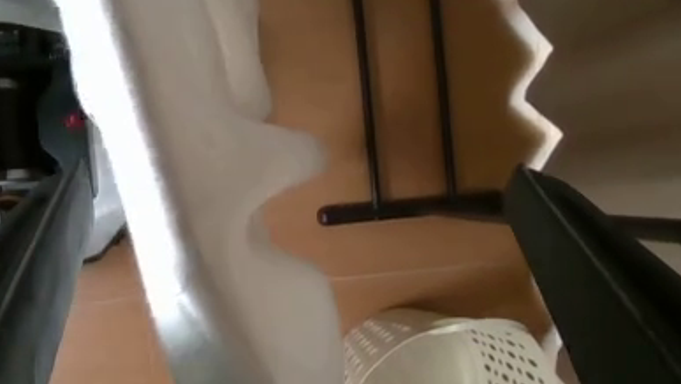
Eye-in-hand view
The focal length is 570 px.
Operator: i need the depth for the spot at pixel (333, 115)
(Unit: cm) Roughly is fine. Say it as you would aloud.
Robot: one hundred seventeen centimetres
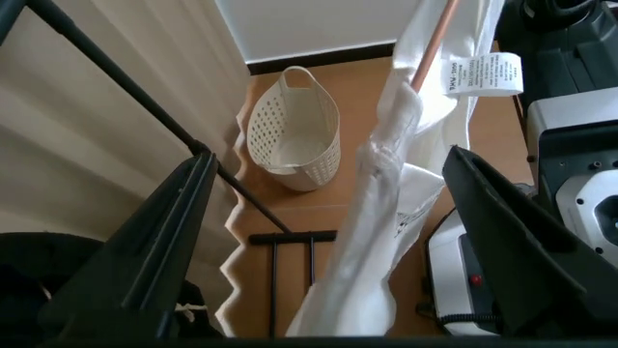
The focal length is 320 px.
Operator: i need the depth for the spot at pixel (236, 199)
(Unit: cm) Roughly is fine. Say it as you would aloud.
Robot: one hundred forty-five centimetres
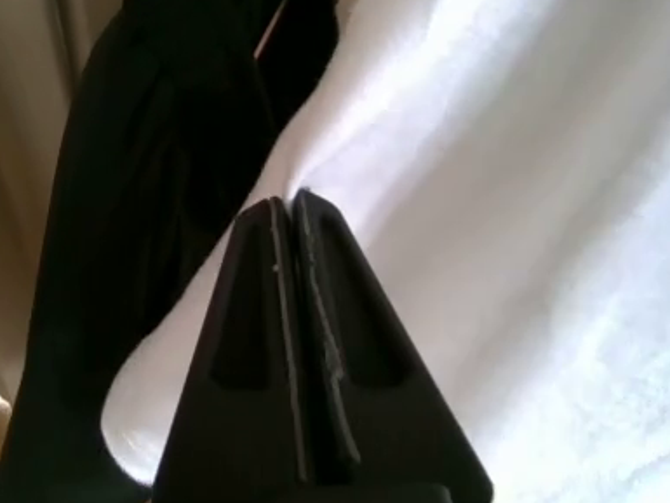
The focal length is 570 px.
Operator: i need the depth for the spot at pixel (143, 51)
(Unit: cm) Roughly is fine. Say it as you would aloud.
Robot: twenty-one centimetres
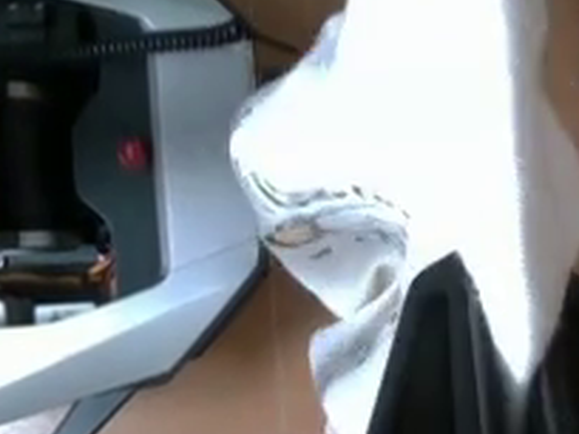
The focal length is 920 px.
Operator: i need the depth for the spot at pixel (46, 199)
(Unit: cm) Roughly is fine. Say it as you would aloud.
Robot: ninety-eight centimetres
